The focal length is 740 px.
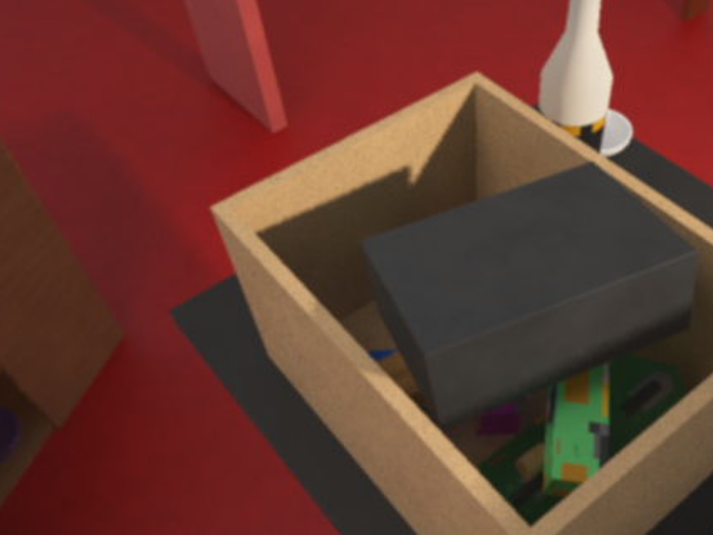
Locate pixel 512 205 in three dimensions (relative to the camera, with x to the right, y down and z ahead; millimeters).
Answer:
(128, -51, 601)

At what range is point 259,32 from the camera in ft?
7.468

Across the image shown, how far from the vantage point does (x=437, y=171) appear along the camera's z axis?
0.791m

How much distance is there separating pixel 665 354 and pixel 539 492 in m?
0.211

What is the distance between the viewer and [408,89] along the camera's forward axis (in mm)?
2595

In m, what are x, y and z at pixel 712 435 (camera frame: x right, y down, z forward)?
(0.281, 0.132, 0.549)

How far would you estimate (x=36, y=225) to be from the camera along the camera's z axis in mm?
1674

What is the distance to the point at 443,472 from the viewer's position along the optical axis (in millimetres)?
483

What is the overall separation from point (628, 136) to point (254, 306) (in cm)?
55.5

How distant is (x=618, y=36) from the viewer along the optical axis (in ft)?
8.788

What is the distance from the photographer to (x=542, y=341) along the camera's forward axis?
51.4 centimetres

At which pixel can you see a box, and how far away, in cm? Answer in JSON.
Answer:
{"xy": [529, 289], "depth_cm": 51.7}

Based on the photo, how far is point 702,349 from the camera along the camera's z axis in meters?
0.638
